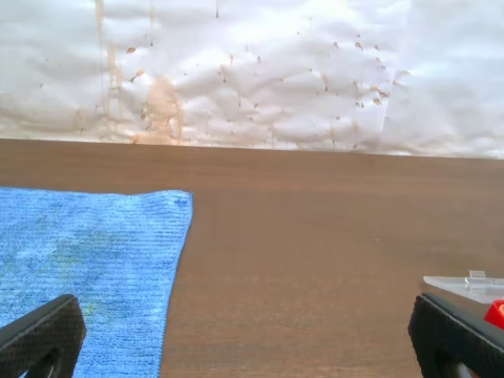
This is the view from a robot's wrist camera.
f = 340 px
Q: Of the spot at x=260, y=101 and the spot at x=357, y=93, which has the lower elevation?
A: spot at x=260, y=101
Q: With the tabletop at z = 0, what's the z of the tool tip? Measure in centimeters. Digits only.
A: 16.8
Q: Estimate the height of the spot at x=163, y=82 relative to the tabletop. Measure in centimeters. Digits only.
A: 10.6
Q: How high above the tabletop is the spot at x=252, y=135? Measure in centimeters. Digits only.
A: 2.3
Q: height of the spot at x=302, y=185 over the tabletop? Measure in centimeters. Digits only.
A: 0.0
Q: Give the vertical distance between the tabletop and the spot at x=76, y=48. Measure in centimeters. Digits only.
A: 15.4
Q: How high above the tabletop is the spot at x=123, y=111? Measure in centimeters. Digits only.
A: 5.5
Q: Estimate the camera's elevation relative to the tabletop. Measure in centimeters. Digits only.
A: 24.8
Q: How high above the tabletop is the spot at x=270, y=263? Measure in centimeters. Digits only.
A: 0.0
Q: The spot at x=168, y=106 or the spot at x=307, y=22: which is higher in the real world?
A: spot at x=307, y=22
